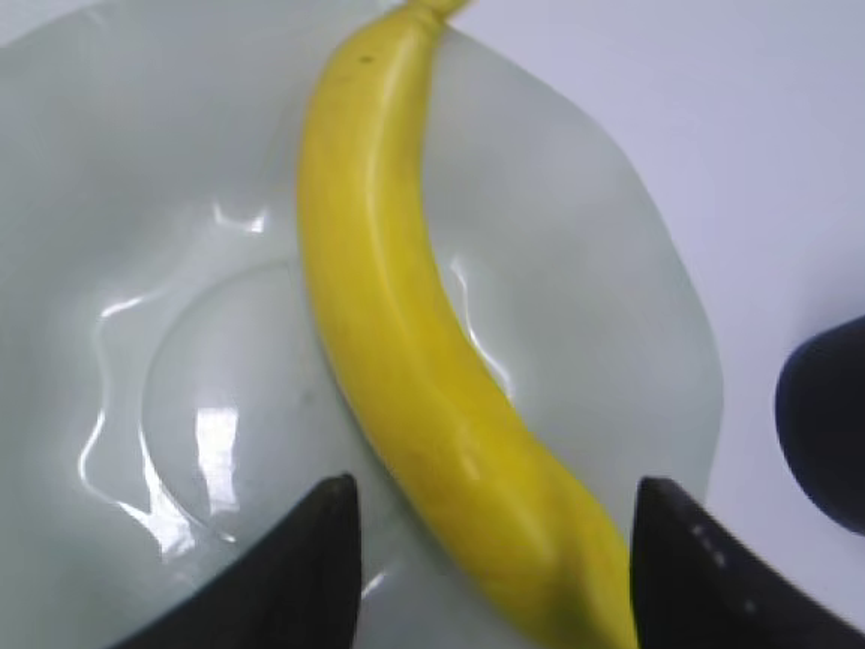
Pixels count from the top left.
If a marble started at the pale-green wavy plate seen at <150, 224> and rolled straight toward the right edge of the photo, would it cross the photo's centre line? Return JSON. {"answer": "yes"}
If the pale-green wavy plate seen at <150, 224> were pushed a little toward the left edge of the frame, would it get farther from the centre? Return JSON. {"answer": "yes"}
